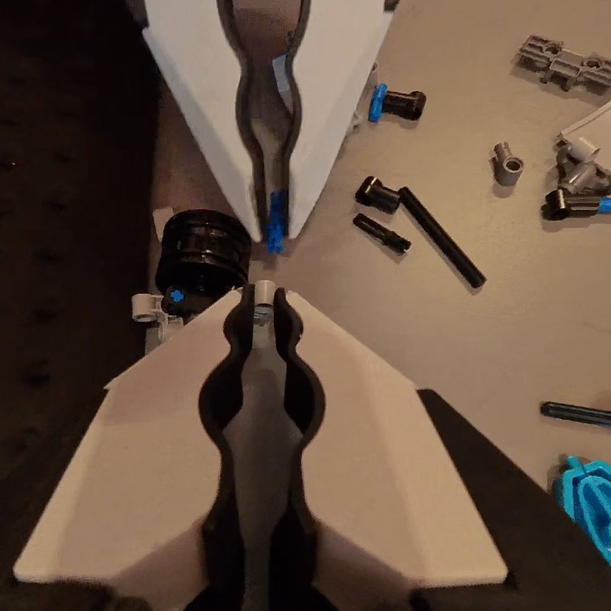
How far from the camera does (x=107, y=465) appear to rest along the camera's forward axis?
74mm

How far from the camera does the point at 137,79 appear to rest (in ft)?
0.694

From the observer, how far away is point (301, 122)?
5.51 inches

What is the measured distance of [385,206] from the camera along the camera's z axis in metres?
0.192

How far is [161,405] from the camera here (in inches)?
3.44

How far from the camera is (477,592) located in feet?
0.203

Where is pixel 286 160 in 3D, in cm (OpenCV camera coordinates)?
(-0.7, -4.0, 14.5)

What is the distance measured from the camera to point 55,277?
162 millimetres

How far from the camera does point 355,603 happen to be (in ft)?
0.228

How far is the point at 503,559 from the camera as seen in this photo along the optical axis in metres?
0.066

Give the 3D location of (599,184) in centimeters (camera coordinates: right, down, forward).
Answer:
(10.2, -4.2, 19.2)
